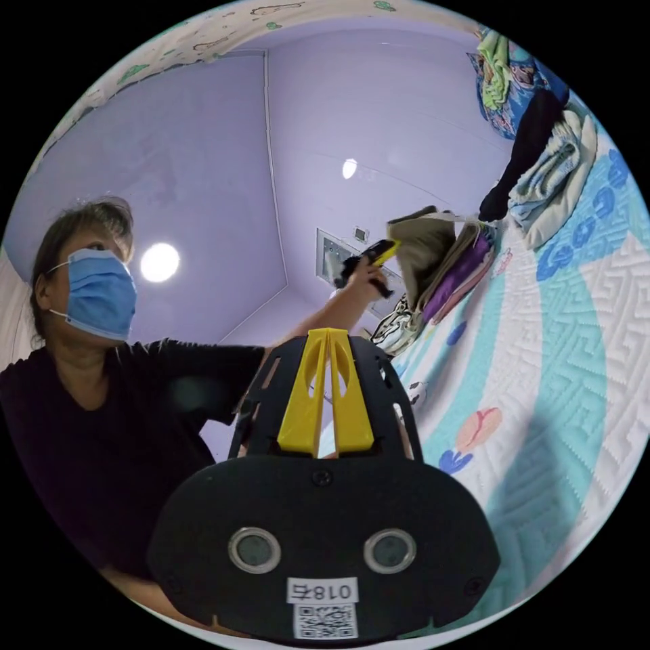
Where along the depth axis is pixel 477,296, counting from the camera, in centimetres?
34.1 centimetres
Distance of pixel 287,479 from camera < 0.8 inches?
Nope
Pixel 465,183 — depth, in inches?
31.9 inches
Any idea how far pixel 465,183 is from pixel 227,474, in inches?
61.5 inches
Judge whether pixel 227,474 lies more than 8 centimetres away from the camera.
Nope
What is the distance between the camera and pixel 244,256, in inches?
99.1 inches
